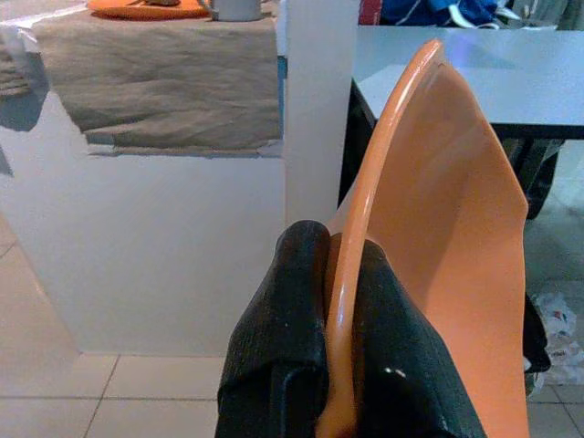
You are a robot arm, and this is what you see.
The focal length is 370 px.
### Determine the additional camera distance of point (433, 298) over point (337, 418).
11.5 cm

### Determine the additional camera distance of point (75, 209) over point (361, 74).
10.8 cm

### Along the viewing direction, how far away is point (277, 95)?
49.8 cm

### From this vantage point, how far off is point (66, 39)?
45.9 cm

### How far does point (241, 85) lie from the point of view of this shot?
49.1 cm

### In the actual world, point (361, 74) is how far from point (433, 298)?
43.8 cm

